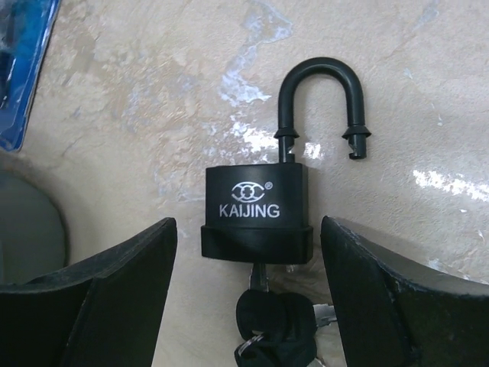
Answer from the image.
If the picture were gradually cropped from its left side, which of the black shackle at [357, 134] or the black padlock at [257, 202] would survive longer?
the black shackle

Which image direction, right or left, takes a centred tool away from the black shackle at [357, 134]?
left

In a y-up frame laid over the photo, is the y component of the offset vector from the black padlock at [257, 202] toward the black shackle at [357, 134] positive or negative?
positive

